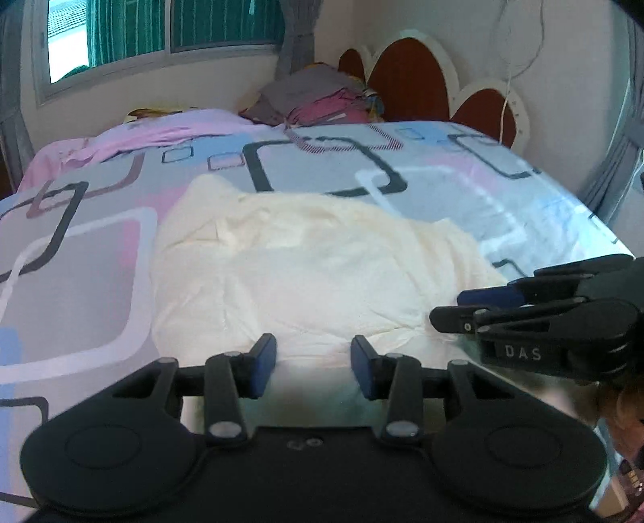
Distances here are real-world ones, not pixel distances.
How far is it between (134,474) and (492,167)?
77.2cm

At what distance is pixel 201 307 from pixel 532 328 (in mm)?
188

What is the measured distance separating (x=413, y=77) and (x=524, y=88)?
58.6cm

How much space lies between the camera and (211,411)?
0.07 metres

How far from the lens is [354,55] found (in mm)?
1493

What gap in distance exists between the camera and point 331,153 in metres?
0.53

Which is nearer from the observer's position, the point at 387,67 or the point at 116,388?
the point at 116,388

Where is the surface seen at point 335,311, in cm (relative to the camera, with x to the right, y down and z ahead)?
(1.1, 2.1, 16.8)

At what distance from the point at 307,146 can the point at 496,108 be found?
35.80 inches

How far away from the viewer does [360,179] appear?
1.500ft

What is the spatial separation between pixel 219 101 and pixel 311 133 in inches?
53.11

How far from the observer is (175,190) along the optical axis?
400mm

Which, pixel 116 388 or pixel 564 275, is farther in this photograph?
pixel 564 275

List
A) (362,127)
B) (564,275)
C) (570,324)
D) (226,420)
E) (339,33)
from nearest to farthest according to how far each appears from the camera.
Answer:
(226,420) → (570,324) → (564,275) → (362,127) → (339,33)

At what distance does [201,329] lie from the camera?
0.16 metres

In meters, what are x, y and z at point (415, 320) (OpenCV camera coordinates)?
(0.063, 0.029, 0.181)

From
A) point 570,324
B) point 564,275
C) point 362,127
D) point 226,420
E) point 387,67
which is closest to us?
point 226,420

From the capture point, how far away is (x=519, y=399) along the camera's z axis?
6.3 centimetres

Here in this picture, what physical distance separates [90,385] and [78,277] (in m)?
0.15

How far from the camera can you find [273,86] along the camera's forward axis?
145.1 centimetres

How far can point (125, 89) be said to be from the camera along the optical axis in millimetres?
1216

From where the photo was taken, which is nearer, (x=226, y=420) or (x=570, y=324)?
(x=226, y=420)

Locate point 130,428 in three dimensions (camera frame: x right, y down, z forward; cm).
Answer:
(-4.3, 3.6, 5.3)
